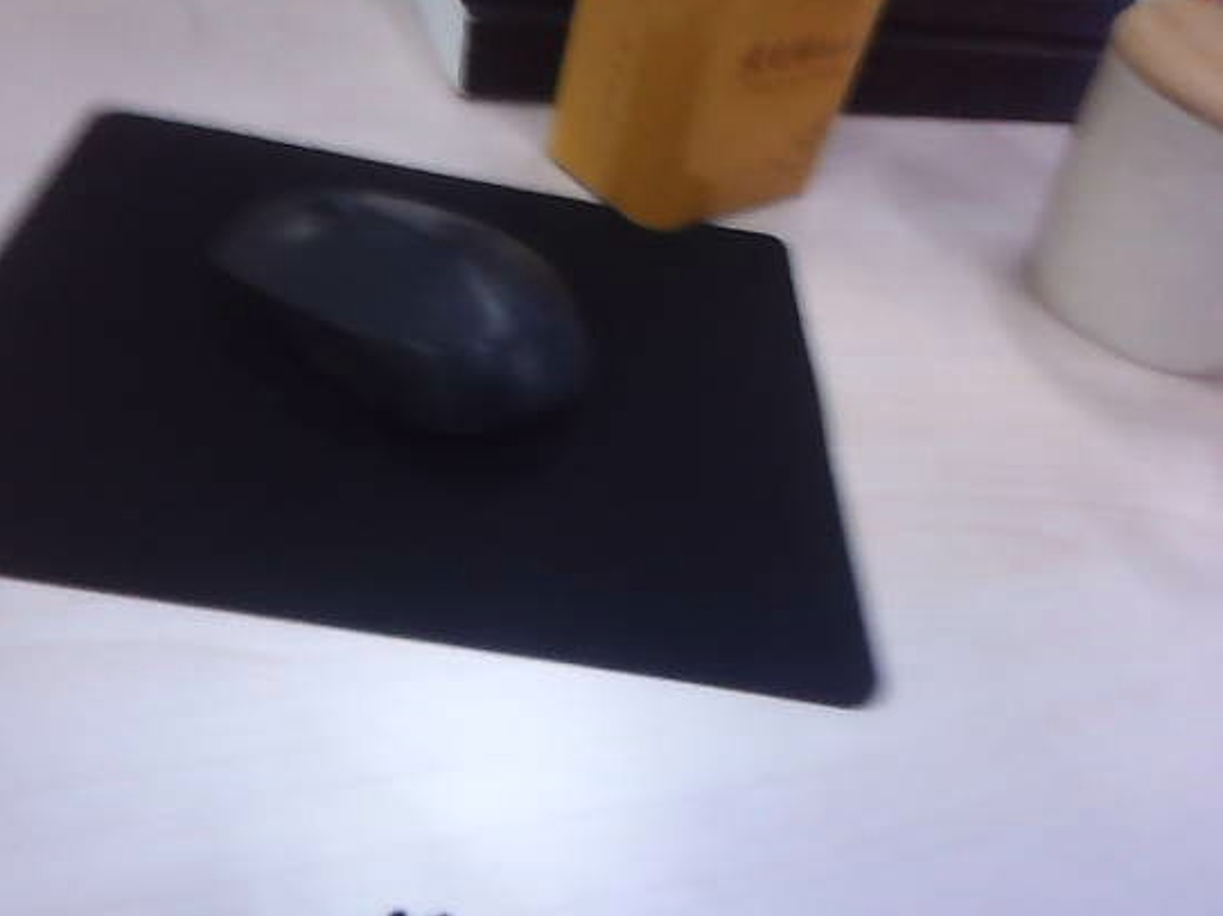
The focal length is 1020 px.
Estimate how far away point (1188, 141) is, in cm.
27.7
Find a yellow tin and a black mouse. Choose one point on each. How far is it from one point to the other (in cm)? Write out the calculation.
Yellow tin: pixel (716, 93), depth ≈ 30.0 cm
Black mouse: pixel (414, 305), depth ≈ 23.0 cm
Difference in the image plane ≈ 11.2 cm
Depth difference = 30.0 - 23.0 = 7.0 cm
Straight-line distance = √(difference in the image plane² + depth difference²) = √(11.2² + 7.0²) = 13.2 cm
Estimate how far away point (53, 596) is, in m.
0.201
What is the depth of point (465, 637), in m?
0.210
